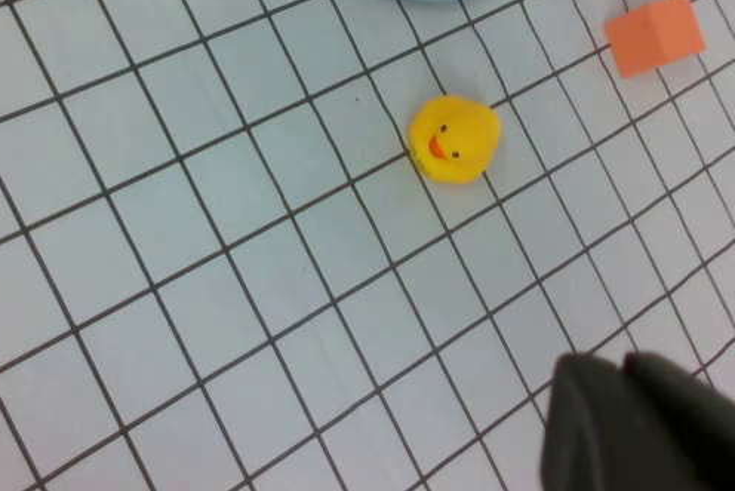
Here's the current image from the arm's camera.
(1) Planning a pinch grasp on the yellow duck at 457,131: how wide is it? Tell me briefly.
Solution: The yellow duck at 457,131 has a width of 44 millimeters.
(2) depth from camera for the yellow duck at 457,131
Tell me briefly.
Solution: Seen from the camera, the yellow duck at 457,131 lies at a depth of 449 millimeters.
